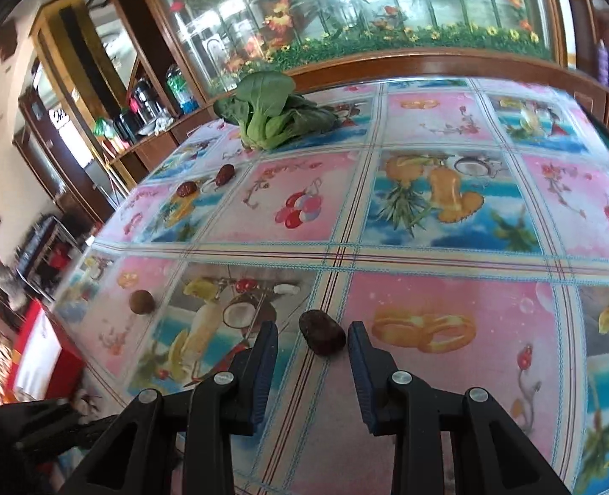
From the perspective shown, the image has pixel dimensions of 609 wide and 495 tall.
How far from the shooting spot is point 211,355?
0.145 metres

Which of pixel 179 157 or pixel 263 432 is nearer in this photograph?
pixel 263 432

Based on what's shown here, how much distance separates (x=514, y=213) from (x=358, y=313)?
0.131 meters

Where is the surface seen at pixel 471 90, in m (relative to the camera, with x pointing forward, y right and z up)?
(0.259, 0.228, 0.223)

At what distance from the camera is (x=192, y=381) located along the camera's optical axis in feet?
0.445

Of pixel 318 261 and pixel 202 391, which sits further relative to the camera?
pixel 318 261

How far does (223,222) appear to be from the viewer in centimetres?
23.9

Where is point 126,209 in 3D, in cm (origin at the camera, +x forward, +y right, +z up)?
(37.8, -31.1, 7.0)

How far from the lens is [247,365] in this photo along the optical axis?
8.1 cm

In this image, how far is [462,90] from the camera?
10.50 inches

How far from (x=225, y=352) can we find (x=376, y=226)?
4.96 inches

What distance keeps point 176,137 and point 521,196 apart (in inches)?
59.63

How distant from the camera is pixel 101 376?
0.161 meters

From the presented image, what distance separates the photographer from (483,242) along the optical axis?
0.133 meters

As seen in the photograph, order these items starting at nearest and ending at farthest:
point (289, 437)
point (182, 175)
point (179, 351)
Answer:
point (289, 437), point (179, 351), point (182, 175)

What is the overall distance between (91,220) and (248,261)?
3.878m

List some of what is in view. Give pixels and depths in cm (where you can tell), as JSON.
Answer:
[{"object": "small brown round fruit", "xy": [142, 301], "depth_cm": 18.3}, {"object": "green bok choy", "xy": [273, 110], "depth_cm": 27.6}, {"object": "red-edged white tray", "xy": [46, 356]}, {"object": "wooden counter", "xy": [443, 67], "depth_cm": 73.8}, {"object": "dark red date", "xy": [322, 337], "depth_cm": 11.8}]

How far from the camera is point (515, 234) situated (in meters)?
0.127
